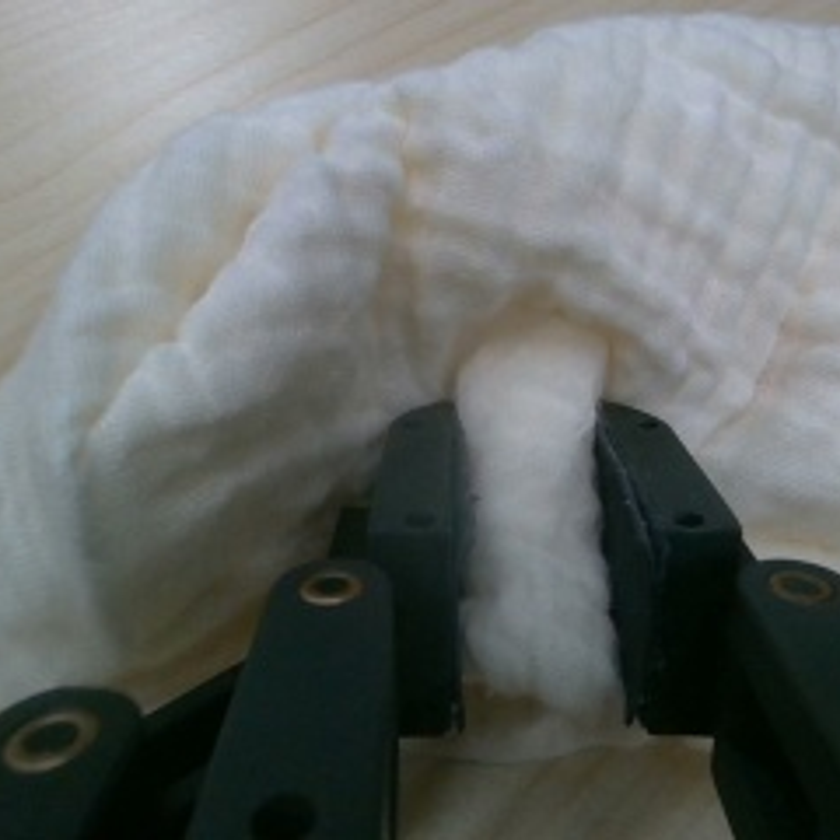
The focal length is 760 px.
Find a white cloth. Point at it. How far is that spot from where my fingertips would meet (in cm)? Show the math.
Where the fingertips would meet: at (520, 463), depth ≈ 11.2 cm
White cloth: at (687, 264), depth ≈ 9.8 cm
Forward = object depth − fingertip depth = 9.8 − 11.2 = -1.4 cm
Right of the fingertips ≈ 2.0 cm
Down from the fingertips ≈ -2.7 cm
Straight-line distance = √(forward² + right² + down²) = √((-1.4)² + 2.0² + (-2.7)²) = 3.6 cm
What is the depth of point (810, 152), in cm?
10.3
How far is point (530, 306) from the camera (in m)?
0.10
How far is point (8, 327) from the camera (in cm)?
13.0
